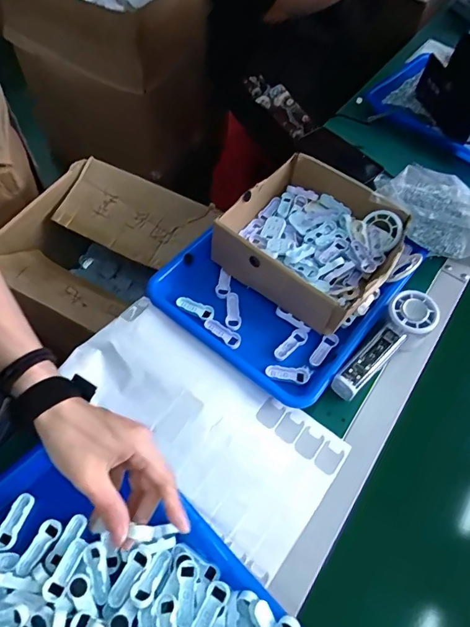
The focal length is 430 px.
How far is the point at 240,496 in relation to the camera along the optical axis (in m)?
0.450

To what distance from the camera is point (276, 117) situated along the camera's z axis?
1030 mm

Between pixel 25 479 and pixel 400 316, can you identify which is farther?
pixel 400 316

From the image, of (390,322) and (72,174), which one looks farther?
(72,174)

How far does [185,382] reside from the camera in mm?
500

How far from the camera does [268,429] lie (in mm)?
486

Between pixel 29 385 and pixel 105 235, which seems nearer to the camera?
pixel 29 385

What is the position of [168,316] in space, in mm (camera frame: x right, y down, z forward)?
(-84, 4, 542)

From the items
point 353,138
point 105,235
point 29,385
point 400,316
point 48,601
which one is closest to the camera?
point 29,385

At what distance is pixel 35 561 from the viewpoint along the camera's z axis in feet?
1.322

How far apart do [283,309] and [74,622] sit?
1.253 ft

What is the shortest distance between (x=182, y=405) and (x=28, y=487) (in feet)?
0.569

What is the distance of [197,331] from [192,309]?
4.5 cm

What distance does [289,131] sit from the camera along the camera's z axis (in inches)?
39.91

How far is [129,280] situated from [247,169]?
0.523 m

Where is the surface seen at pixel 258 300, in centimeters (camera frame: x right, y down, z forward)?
(3.1, -1.8, 56.9)

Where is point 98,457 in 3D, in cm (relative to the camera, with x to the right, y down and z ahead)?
(-9.8, 10.3, 31.0)

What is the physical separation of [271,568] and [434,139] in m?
0.729

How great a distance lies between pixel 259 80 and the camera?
1017mm

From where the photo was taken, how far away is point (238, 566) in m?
0.395

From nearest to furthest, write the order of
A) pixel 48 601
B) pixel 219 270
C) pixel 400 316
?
pixel 48 601 → pixel 400 316 → pixel 219 270

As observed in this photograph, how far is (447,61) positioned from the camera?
2.525 ft

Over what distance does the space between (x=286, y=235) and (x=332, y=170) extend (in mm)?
109
